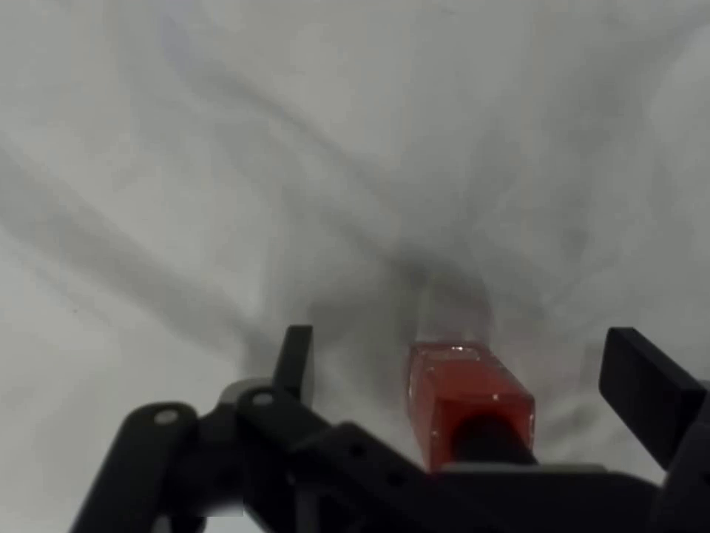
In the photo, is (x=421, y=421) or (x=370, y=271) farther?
(x=370, y=271)

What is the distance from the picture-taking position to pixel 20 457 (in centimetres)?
18.4

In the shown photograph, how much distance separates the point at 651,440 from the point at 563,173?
8.4 centimetres

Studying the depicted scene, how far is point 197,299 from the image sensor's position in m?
0.18

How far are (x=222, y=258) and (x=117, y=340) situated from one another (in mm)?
44

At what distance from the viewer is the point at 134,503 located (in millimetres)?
85

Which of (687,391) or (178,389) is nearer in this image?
(687,391)

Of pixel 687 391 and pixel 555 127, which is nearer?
pixel 687 391

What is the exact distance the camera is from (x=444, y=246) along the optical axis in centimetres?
17.7

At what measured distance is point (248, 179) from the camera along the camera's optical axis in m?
0.17

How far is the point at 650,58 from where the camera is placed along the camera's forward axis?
169 mm

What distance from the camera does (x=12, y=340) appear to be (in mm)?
178

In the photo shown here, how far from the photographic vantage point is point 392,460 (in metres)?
0.09

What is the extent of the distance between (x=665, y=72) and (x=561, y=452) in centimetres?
13.0

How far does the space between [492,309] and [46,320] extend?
146 millimetres

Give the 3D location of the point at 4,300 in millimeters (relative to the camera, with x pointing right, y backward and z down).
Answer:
(-113, -176, 11)

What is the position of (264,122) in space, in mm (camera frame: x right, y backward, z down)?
(-28, -169, -45)
